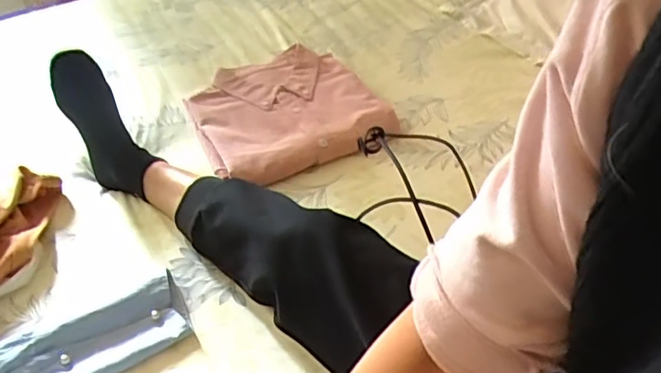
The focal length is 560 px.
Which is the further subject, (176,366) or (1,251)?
(1,251)

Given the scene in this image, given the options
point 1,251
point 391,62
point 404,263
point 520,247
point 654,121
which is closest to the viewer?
point 654,121

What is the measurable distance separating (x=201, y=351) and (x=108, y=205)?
0.327m

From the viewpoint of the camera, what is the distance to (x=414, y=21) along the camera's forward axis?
1.194 m

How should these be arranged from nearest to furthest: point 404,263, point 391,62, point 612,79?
point 612,79 < point 404,263 < point 391,62

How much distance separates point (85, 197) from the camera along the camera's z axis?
2.791 ft

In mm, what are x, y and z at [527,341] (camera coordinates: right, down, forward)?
(104, 82, 295)

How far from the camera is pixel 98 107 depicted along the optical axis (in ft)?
2.731

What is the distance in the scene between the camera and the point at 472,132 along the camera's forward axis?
34.74 inches

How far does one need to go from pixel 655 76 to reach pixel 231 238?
0.511 metres

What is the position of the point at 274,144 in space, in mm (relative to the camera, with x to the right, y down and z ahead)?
(-87, -65, 868)

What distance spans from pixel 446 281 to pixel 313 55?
31.07 inches

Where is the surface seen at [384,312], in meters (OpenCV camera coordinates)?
(0.049, 0.113, 0.500)

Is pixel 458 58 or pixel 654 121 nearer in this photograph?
pixel 654 121

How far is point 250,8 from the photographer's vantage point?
126.6 centimetres

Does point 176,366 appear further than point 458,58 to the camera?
No

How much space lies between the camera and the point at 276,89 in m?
0.946

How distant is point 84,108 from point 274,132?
0.935 ft

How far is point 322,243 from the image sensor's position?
0.555m

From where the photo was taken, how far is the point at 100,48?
3.956 ft

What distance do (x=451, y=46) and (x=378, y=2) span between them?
0.246 m

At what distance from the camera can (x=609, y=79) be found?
0.214 metres

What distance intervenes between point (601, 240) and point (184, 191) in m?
0.632
